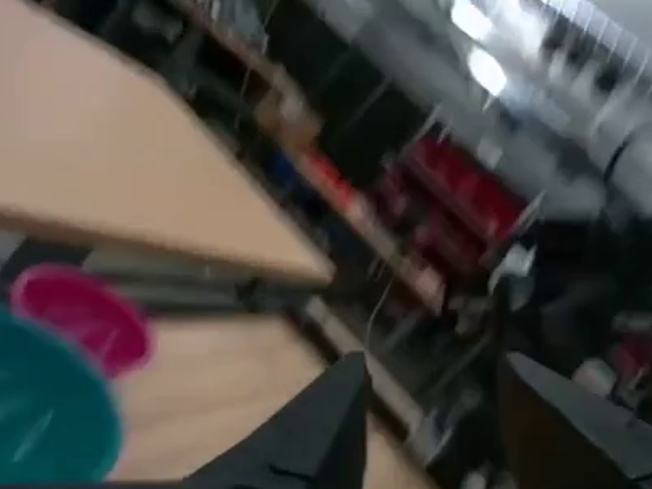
- What's the lateral misalignment of the pink bowl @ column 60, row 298 relative to the jaws, in millimeters? Reply in plain English.
- From here, 298 mm left.
- Determine if the end effector, advanced 200 mm along its pointing direction, would still be short of the pink bowl.
- yes
